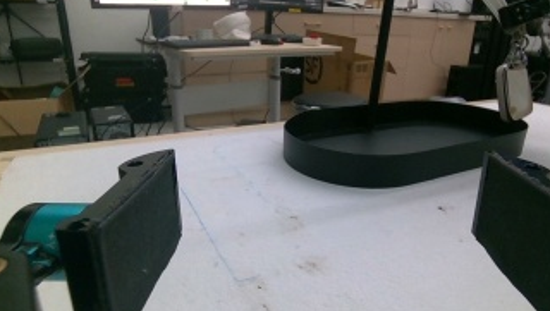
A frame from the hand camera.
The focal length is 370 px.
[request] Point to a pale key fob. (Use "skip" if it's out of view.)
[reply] 514,91
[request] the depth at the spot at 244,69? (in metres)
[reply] Looks like 2.25 m.
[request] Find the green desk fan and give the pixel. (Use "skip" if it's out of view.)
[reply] skip
